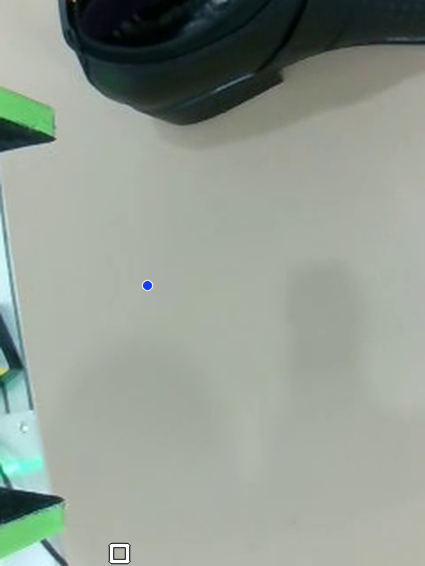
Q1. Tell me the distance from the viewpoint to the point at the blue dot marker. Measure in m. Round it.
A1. 0.35

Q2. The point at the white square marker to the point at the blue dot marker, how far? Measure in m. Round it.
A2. 0.16

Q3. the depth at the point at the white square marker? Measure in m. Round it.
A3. 0.35

